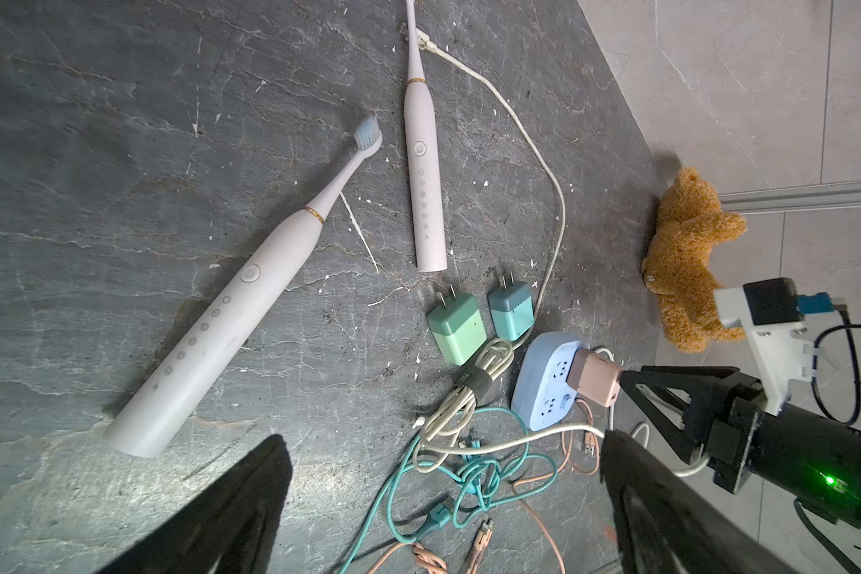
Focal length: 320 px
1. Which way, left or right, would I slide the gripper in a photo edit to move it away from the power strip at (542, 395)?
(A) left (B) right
(A) left
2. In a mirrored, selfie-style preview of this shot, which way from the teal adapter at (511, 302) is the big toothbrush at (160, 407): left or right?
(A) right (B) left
(A) right
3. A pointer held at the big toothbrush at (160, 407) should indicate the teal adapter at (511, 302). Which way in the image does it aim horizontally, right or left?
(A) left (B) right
(B) right
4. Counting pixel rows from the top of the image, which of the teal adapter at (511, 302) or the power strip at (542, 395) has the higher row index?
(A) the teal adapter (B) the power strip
(B) the power strip
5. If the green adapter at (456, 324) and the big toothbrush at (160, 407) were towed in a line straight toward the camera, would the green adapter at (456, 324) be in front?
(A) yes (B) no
(B) no
